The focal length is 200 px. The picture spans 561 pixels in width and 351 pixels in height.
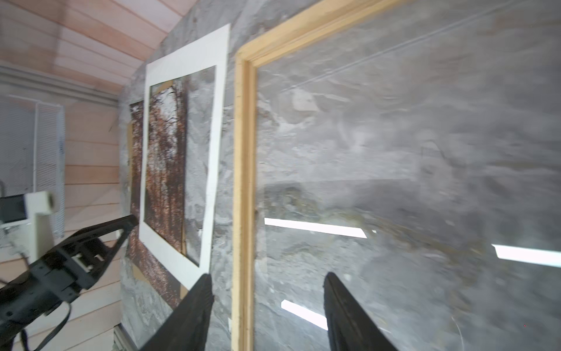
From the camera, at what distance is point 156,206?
1.434 ft

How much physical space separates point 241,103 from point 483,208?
0.23 metres

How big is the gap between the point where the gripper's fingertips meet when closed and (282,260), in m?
0.13

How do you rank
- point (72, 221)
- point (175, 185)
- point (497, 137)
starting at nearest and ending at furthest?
1. point (497, 137)
2. point (175, 185)
3. point (72, 221)

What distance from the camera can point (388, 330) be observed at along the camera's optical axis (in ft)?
0.50

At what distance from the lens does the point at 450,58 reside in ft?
0.43

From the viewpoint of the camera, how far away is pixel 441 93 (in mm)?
133

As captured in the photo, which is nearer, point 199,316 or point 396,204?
point 199,316

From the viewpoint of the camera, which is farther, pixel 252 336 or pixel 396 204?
pixel 252 336

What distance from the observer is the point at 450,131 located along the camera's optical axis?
0.428ft

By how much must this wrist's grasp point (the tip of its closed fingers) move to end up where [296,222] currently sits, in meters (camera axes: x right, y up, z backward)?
(0.032, 0.001, -0.113)

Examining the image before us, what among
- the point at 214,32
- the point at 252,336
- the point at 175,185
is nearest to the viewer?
the point at 252,336

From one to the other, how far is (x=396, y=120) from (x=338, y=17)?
0.346 ft

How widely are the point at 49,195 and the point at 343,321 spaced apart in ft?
1.27

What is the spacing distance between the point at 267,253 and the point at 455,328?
16.3cm

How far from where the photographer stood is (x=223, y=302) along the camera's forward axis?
289 millimetres

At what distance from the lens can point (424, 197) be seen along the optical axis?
13.9 cm

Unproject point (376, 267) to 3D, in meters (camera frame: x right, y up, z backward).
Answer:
(0.089, -0.073, -0.159)

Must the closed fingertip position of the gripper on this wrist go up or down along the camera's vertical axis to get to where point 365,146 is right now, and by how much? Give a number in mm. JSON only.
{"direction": "up", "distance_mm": 71}

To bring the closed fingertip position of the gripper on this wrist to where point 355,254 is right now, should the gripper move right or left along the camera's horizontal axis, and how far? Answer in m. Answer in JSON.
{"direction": "right", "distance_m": 0.077}

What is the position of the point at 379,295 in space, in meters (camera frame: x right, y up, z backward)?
(0.091, -0.093, -0.157)

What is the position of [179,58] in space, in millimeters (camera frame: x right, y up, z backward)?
(-166, 203, -374)

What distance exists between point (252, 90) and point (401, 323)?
0.25 meters

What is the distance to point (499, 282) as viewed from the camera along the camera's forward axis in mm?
117

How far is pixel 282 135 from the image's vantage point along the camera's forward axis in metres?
0.22

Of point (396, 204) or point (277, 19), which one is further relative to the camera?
point (277, 19)

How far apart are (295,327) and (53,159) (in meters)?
0.68
